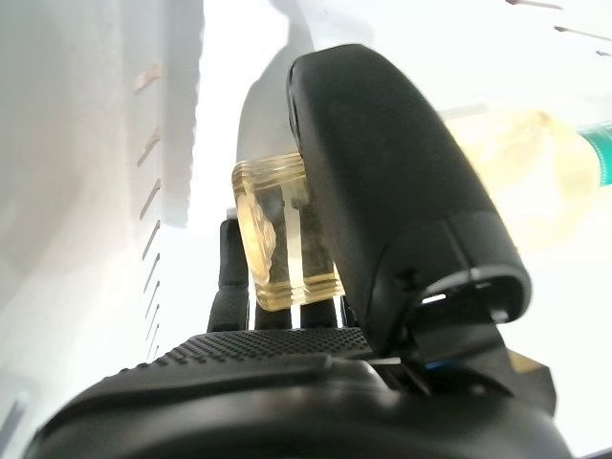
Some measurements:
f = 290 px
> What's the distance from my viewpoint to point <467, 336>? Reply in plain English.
Somewhere near 1.9 in.
